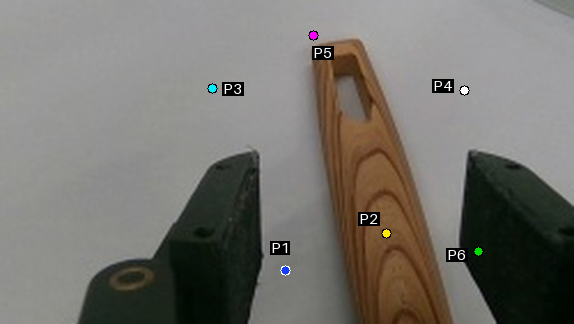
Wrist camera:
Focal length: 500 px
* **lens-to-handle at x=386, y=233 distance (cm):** 13
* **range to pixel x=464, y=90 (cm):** 15
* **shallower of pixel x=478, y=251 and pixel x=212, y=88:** pixel x=478, y=251
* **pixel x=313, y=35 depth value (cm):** 16
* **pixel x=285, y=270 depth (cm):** 14
